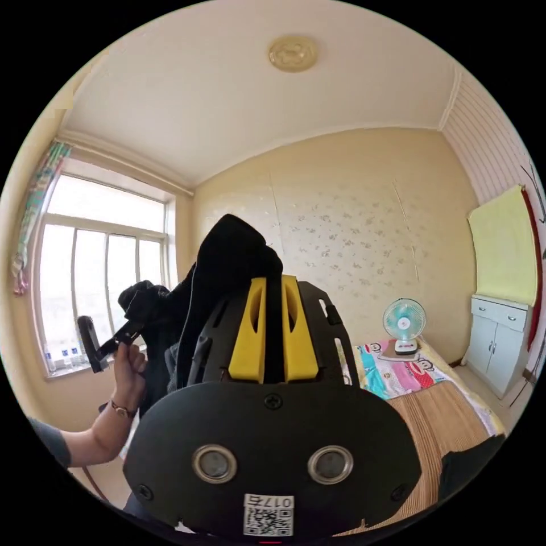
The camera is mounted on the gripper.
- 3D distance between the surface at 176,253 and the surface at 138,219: 0.64 meters
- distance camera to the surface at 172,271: 1.69 meters
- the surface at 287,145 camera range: 1.40 meters
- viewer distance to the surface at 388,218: 1.11 meters
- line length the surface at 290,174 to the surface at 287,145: 0.41 meters
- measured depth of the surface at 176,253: 1.67 meters
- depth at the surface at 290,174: 1.41 meters
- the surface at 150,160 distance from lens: 1.16 meters
